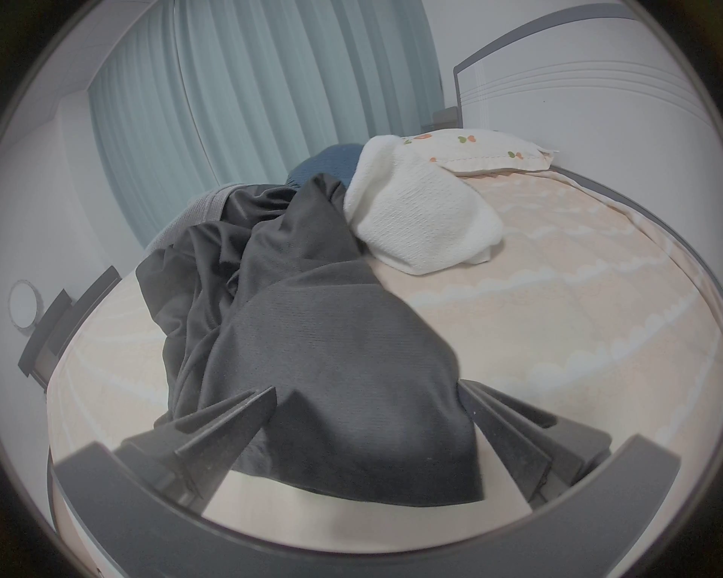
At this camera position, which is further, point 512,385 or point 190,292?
point 190,292

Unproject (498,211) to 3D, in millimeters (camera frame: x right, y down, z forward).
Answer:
(186, -105, 221)

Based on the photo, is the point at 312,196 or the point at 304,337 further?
the point at 312,196

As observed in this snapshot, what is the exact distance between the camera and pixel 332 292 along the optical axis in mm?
112

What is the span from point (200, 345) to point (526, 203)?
42.9 centimetres

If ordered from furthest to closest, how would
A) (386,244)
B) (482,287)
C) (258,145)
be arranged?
(258,145)
(386,244)
(482,287)

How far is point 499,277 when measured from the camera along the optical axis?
0.449ft

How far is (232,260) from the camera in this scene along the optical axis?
0.546 feet

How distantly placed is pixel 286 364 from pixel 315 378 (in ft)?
0.06

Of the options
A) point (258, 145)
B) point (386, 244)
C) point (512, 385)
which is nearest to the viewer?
point (512, 385)

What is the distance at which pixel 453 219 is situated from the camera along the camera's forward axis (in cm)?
14.2

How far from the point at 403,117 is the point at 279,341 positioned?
1.50m

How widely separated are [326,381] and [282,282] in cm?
6.7

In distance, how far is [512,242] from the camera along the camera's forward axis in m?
0.17

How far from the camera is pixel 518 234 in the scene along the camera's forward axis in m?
0.17

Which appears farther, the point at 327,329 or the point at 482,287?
the point at 482,287

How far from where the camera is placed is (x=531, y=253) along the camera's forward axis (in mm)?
148

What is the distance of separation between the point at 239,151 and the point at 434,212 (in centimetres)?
160.7

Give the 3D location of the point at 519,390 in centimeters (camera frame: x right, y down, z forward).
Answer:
(8.1, 5.1, 7.5)

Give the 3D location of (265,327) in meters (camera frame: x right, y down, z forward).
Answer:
(-0.054, 0.022, 0.103)

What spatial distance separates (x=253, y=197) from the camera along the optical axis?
0.22m

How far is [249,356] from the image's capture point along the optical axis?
0.321 feet

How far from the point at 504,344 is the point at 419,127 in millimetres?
1504
